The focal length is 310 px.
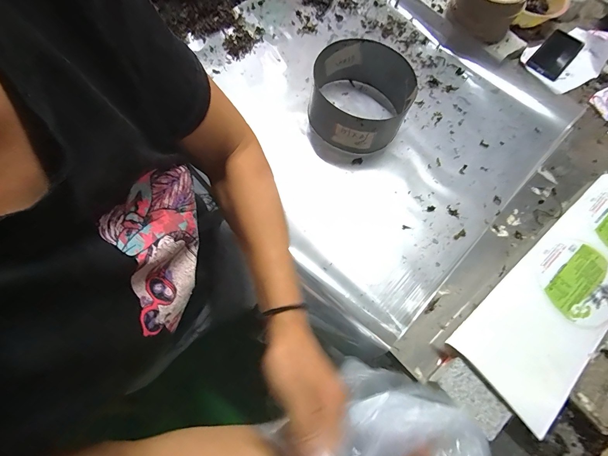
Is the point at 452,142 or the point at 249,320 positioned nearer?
the point at 452,142

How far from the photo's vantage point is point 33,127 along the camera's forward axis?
167mm

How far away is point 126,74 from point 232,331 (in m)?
0.818

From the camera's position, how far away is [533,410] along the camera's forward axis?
1.417ft

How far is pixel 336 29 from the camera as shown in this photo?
2.415 ft

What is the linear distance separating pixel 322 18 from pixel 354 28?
8.0 centimetres

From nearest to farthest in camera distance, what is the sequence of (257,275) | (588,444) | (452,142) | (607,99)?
1. (257,275)
2. (588,444)
3. (452,142)
4. (607,99)

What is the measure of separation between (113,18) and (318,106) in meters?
0.402

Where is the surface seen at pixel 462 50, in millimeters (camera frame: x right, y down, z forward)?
(367, -410, 721)

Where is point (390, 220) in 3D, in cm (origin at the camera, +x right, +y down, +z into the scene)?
(15.7, -1.4, 56.8)

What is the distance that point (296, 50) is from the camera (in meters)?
0.703

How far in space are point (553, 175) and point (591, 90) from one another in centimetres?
27.9

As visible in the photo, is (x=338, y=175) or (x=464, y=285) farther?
(x=338, y=175)

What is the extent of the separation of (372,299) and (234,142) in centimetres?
32.6

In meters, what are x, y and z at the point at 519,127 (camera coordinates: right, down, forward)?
(0.458, -0.214, 0.661)

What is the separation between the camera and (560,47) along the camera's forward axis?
80.6 centimetres

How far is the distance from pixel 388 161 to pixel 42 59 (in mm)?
544

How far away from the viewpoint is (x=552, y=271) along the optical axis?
1.666ft

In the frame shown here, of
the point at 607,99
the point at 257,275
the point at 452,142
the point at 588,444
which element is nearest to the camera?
the point at 257,275

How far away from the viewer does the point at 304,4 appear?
75.3 cm

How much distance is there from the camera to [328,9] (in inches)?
29.59

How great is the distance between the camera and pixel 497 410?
43.3 centimetres
